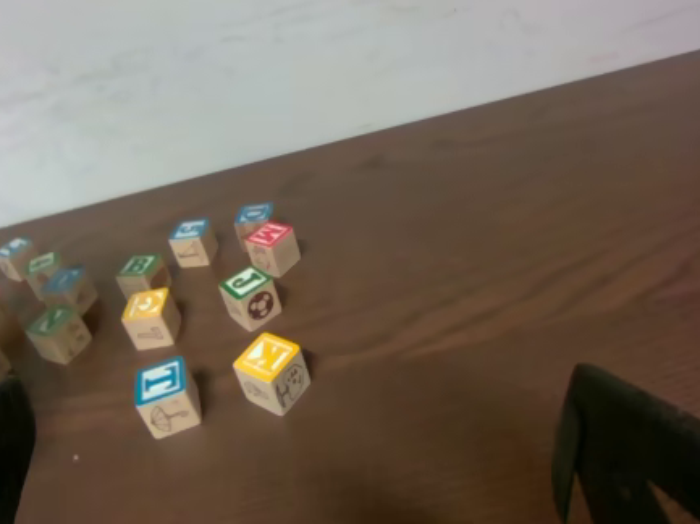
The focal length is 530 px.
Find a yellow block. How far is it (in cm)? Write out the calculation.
Pixel: (272, 351)
Endpoints: (250, 374), (284, 339)
Span in pixels = √((284 − 250)² + (374 − 339)²) = 49 px
Actual span ≈ 2.8 cm
Distance from the camera = focal length × actual span ÷ span in pixels = 530 × 2.8 ÷ 49 = 30.3 cm
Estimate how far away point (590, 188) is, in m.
0.42
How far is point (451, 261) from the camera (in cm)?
38.3
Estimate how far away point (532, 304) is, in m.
0.33
